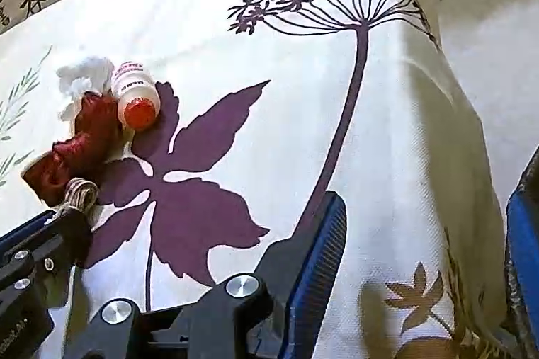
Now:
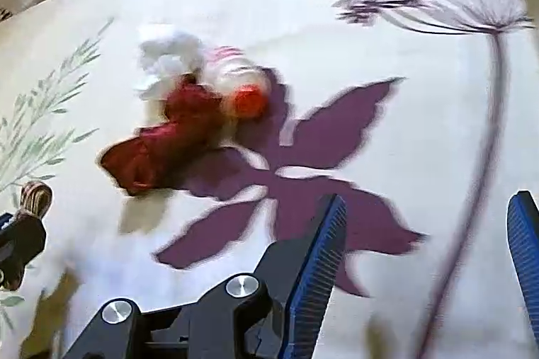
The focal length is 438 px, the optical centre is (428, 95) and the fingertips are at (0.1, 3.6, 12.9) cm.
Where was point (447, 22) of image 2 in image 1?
[320, 22]
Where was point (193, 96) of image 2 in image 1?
[94, 112]
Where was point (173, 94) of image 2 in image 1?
[80, 112]
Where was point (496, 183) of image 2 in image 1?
[340, 175]
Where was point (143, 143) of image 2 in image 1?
[55, 157]
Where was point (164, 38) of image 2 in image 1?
[76, 63]
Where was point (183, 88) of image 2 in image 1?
[85, 105]
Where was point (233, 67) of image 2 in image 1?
[127, 82]
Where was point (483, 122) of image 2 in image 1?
[338, 117]
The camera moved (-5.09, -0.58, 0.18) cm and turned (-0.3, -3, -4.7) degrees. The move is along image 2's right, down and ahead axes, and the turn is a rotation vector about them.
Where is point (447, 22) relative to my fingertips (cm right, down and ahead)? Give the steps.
Match in image 1: (320, 22)
Lens distortion: small
Corrected for the turn = (320, 22) rotated by (0.3, 3, 4.7) degrees = (350, 13)
Parallax in x = 350 - 447 = -97 px
Pixels from centre = 350 - 428 = -78 px
Depth = (focal length × move right - pixels from centre × move ahead) / parallax = (438 × (-5.09) - (-78) × 0.18) / (-97) = (-2229.42 - (-14.04)) / (-97) = -2215.38 / (-97) = 22.8 cm
Right of the camera = (x - centre x) × depth / focal length = (447 - 428) × 22.8 / 438 = 1.0 cm
Down from the camera = (y - centre y) × depth / focal length = (22 - 95) × 22.8 / 438 = -3.8 cm
Offset = (right, down, depth) - fingertips = (1.0, -3.8, 22.8) - (0.1, 3.6, 12.9) = (0.9, -7.4, 9.9) cm
Between the fingers? no
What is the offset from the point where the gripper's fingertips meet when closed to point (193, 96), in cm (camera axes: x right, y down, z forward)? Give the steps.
Match in image 1: (94, 112)
Lens distortion: too large to triangulate
Depth by eye ≈ 17.7 cm
Right of the camera ≈ -10.6 cm
Down from the camera ≈ 0.1 cm
Offset = (right, down, depth) - fingertips = (-10.6, 0.1, 17.7) - (0.1, 3.6, 12.9) = (-10.7, -3.5, 4.8) cm
Between the fingers? no
